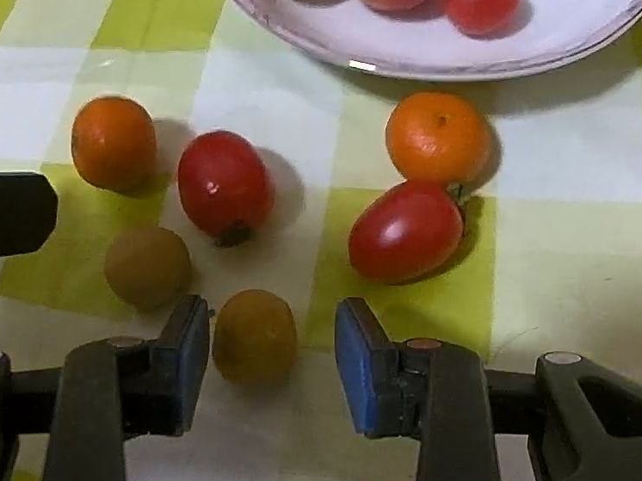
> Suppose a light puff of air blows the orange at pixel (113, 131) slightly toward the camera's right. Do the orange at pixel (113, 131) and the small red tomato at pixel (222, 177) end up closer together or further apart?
closer together
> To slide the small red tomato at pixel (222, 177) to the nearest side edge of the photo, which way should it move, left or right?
left
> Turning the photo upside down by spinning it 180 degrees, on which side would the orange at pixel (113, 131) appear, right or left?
right
